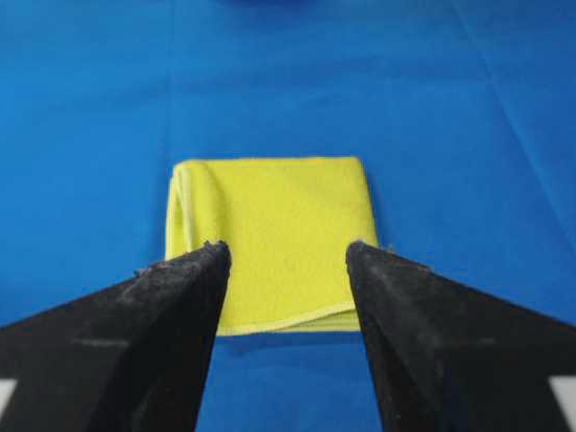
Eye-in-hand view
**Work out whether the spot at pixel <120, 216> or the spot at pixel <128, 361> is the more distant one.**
The spot at pixel <120, 216>.

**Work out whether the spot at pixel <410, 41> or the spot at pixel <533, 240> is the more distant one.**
The spot at pixel <410, 41>.

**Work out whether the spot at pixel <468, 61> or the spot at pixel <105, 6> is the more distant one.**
The spot at pixel <105, 6>.

